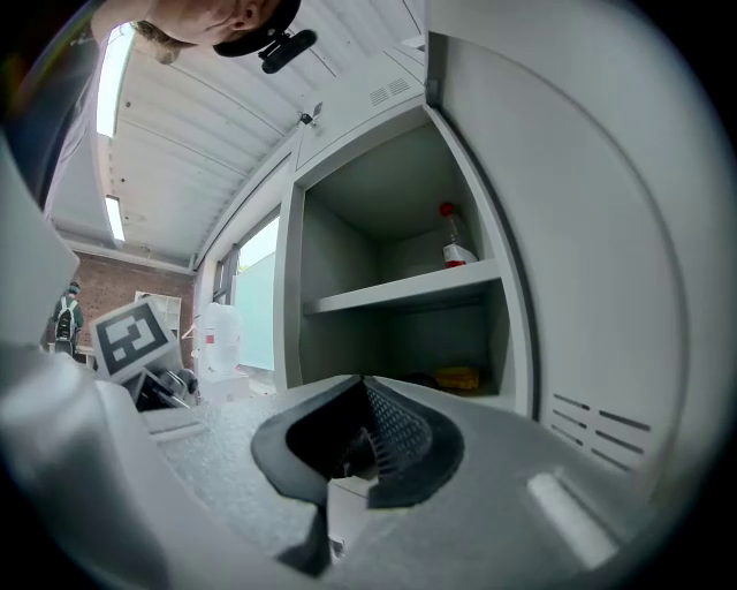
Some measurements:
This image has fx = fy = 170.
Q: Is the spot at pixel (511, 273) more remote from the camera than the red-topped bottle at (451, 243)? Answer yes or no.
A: no
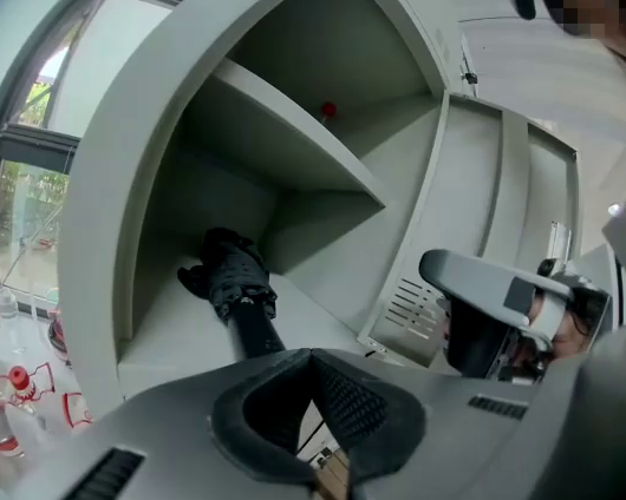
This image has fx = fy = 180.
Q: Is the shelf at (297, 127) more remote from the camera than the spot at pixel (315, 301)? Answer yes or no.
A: no
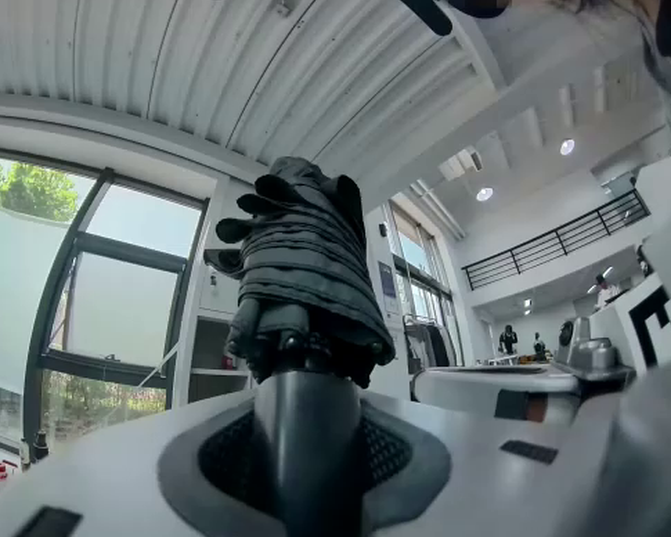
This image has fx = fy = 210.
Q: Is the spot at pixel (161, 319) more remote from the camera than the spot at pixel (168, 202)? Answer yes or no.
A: no
